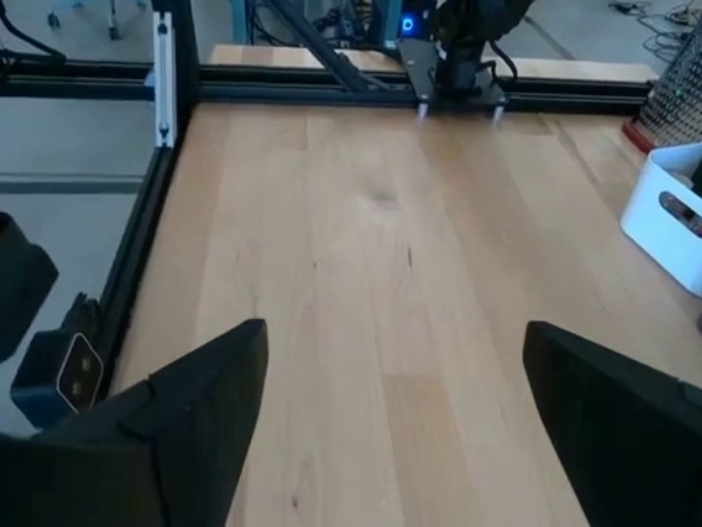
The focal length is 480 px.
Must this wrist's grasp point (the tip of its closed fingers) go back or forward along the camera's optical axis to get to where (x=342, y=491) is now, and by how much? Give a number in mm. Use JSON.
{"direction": "forward", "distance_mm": 183}

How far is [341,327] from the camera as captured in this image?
38.1cm

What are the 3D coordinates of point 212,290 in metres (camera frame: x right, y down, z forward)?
(-0.115, 0.022, 0.397)

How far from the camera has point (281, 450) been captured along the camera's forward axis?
30.8 cm

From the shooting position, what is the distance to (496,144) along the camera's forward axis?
0.598 m

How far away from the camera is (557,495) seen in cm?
29.9

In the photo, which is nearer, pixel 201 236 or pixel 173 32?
pixel 201 236

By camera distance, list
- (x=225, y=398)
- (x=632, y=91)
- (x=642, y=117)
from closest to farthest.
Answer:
1. (x=225, y=398)
2. (x=642, y=117)
3. (x=632, y=91)

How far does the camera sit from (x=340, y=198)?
0.497 meters

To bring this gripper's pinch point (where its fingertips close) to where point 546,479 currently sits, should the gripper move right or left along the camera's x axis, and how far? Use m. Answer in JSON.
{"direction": "right", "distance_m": 0.116}

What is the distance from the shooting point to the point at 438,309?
0.400 metres

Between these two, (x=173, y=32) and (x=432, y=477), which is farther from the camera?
(x=173, y=32)

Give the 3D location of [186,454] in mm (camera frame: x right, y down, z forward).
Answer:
(-23, 27, 67)

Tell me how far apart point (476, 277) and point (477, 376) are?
0.105 metres

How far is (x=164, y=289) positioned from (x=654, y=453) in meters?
0.384

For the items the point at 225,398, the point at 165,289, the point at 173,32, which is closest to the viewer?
the point at 225,398

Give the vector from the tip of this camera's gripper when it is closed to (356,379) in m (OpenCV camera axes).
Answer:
(-0.008, 0.067, 0.239)

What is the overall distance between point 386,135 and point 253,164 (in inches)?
6.81

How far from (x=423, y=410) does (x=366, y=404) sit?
40 mm

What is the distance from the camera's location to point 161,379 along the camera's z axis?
75 millimetres

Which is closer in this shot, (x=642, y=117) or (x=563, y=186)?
(x=563, y=186)

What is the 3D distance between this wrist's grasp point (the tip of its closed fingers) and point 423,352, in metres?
0.269

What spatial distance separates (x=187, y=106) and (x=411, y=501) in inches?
20.51

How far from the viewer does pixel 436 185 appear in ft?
1.729

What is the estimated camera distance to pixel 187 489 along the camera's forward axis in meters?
0.068

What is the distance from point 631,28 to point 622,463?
449.0 cm

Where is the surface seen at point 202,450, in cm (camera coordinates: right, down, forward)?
(-2.3, 2.8, 7.3)
